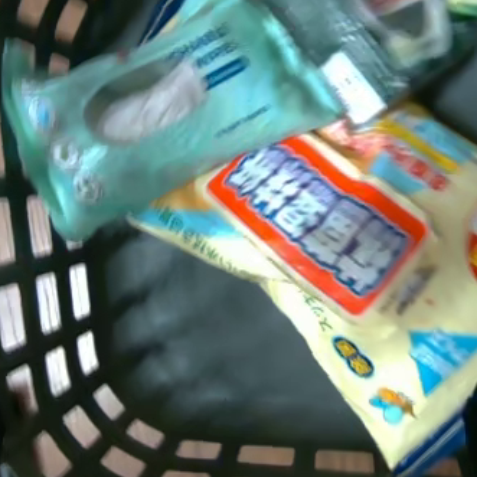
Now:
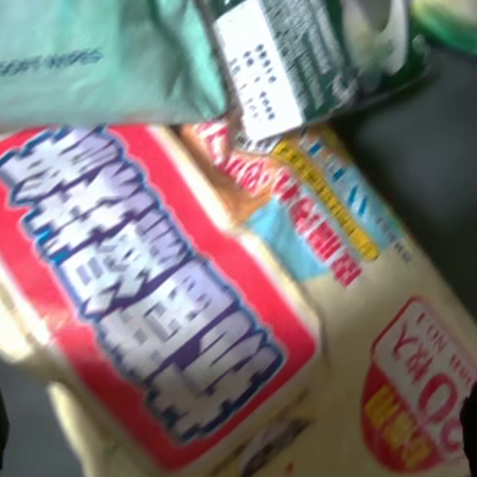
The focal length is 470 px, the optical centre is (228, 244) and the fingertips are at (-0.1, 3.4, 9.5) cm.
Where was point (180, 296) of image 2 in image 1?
[340, 218]
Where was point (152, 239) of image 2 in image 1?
[317, 194]
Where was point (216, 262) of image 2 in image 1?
[356, 197]
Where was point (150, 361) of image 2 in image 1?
[332, 254]
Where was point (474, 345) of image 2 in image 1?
out of view
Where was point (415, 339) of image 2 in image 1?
out of view
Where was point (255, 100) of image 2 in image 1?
[355, 101]
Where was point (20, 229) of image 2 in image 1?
[248, 207]
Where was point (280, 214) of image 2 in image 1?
[388, 161]
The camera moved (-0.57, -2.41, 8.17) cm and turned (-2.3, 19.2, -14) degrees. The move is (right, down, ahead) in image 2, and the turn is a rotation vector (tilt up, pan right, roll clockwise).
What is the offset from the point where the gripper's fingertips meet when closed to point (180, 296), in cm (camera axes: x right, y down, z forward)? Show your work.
Match in image 1: (340, 218)
Lens distortion: small
Corrected for the turn = (340, 218) rotated by (2.3, -19.2, 14) degrees = (187, 208)
Parallax in y = 208 - 296 = -88 px
Pixels from centre = 208 - 244 = -36 px
Depth = (focal length · move down - pixels from centre · move ahead) / parallax = (470 · (-2.41) - (-36) · 8.17) / (-88) = (-1132.7 - (-294.12)) / (-88) = -838.58 / (-88) = 9.5 cm
Right of the camera = (x - centre x) · depth / focal length = (180 - 228) · 9.5 / 470 = -1.0 cm
Down from the camera = (y - centre y) · depth / focal length = (296 - 244) · 9.5 / 470 = 1.1 cm
From the fingertips = (right, down, depth) - fingertips = (-1.0, 1.1, 9.5) - (-0.1, 3.4, 9.5) = (-0.9, -2.3, 0.0) cm
Would closing now pinch that exact spot? no
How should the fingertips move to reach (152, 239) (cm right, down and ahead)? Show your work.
Match in image 1: (317, 194)
Lens distortion: small
Corrected for the turn = (317, 194) rotated by (2.3, -19.2, 14) degrees = (171, 179)
Parallax in y = 179 - 239 = -60 px
Pixels from centre = 179 - 244 = -65 px
Depth = (focal length · move down - pixels from centre · move ahead) / parallax = (470 · (-2.41) - (-65) · 8.17) / (-60) = (-1132.7 - (-531.05)) / (-60) = -601.65 / (-60) = 10.0 cm
Right of the camera = (x - centre x) · depth / focal length = (152 - 228) · 10.0 / 470 = -1.6 cm
Down from the camera = (y - centre y) · depth / focal length = (239 - 244) · 10.0 / 470 = -0.1 cm
From the fingertips = (right, down, depth) - fingertips = (-1.6, -0.1, 10.0) - (-0.1, 3.4, 9.5) = (-1.5, -3.5, 0.5) cm
Would closing now pinch that exact spot? no
